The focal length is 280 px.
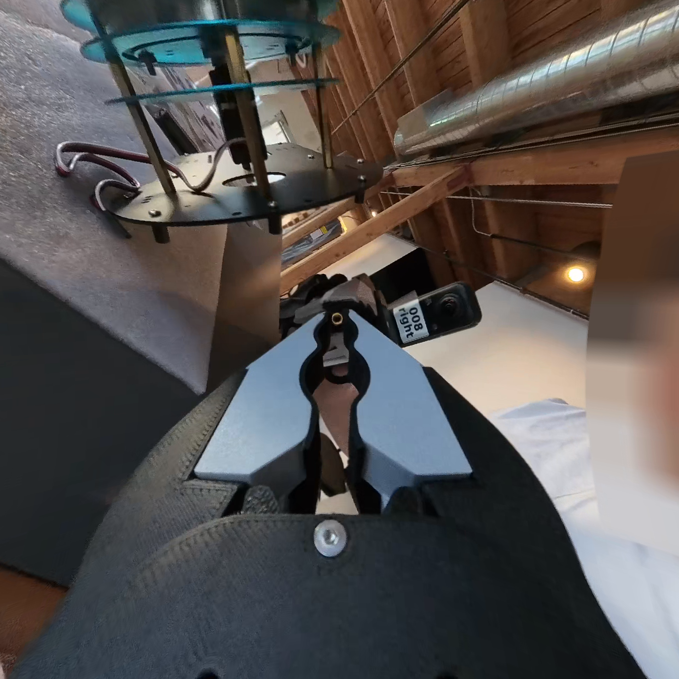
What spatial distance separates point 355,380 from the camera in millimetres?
106

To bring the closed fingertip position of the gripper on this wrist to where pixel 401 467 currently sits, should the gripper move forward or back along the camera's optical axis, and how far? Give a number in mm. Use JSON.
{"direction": "back", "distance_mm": 88}

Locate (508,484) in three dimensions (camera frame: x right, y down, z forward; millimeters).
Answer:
(37, 32, 62)

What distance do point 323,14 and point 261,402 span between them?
165mm

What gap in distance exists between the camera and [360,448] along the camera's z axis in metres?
0.071

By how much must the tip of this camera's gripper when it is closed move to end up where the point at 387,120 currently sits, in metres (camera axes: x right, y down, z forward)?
(0.772, -3.534, 4.469)

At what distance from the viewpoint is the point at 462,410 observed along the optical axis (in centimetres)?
7.9

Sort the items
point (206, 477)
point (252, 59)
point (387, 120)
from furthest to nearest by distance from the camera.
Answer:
point (387, 120) → point (252, 59) → point (206, 477)

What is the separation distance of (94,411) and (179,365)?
1.91 inches

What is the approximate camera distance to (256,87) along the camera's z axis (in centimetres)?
11.2

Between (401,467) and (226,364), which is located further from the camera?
(226,364)

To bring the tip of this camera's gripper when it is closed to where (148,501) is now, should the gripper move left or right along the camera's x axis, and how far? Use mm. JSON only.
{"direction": "left", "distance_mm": 39}

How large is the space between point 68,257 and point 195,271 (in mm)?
100

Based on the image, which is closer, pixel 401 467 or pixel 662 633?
pixel 401 467

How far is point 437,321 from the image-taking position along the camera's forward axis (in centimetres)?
27.6

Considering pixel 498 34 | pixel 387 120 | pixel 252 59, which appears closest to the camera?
pixel 252 59

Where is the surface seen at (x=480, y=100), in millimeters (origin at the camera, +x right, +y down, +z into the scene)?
(1084, -1840, 2198)

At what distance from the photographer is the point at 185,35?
4.08 inches

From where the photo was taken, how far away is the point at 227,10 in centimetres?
10.2

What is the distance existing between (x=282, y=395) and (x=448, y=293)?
22.6 centimetres

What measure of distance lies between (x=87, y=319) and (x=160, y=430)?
0.050 metres

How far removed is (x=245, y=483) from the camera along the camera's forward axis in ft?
0.207

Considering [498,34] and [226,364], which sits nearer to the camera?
[226,364]

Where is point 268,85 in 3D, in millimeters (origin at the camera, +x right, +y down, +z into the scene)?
(-28, -100, 112)

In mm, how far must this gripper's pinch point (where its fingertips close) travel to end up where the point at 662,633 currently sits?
259

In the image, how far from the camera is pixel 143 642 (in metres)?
0.040

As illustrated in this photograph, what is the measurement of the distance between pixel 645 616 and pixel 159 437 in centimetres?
28.7
